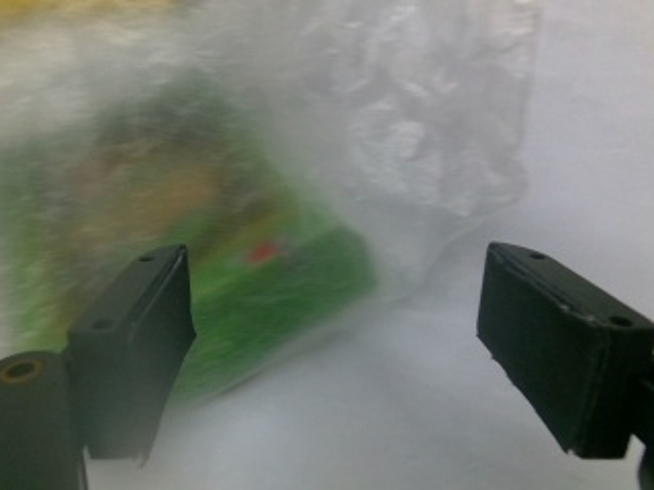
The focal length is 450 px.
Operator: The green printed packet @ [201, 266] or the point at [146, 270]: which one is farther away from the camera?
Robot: green printed packet @ [201, 266]
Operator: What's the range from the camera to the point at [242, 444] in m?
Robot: 0.132
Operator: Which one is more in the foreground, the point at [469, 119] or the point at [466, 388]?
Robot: point at [466, 388]
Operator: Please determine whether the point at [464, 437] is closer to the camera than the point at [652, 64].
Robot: yes
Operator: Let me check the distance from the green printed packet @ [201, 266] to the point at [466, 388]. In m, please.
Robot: 0.100
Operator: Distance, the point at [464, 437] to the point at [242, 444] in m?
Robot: 0.066
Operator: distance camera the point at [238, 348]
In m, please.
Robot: 0.148
